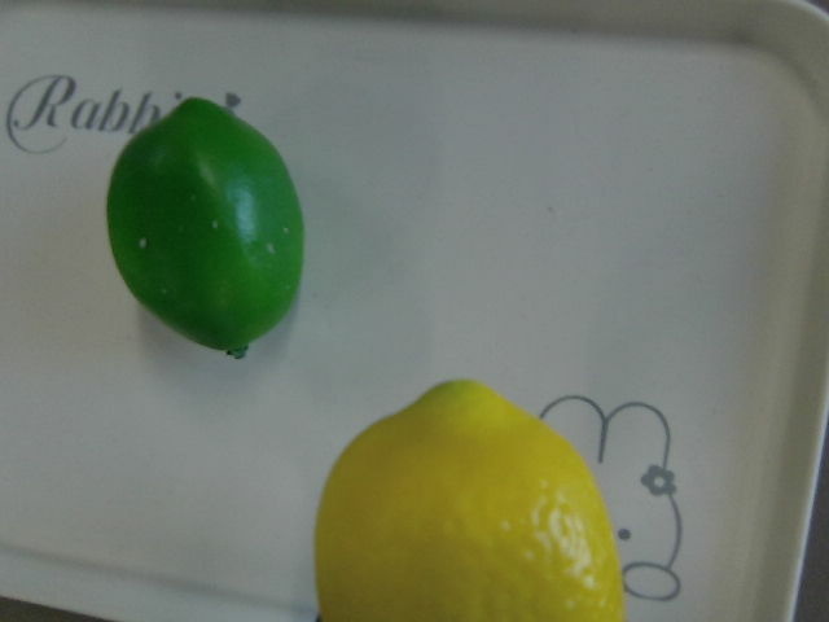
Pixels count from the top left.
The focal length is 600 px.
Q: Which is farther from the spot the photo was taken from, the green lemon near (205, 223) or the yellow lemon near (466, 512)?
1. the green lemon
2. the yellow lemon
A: 1
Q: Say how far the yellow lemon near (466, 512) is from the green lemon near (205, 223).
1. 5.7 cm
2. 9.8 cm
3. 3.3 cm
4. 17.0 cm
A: 2
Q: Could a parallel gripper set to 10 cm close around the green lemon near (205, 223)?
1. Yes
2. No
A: 1
